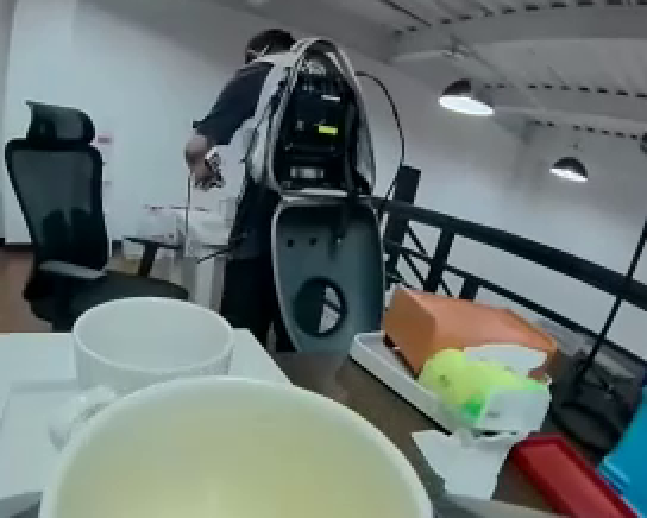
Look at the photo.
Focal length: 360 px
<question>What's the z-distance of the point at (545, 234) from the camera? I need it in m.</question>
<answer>5.15 m.</answer>
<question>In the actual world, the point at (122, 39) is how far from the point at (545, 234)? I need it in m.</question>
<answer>5.80 m.</answer>
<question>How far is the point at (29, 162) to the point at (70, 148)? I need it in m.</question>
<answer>0.24 m.</answer>
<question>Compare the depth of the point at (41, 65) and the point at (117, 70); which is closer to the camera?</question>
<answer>The point at (41, 65).</answer>
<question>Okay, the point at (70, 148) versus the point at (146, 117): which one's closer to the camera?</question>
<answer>The point at (70, 148).</answer>
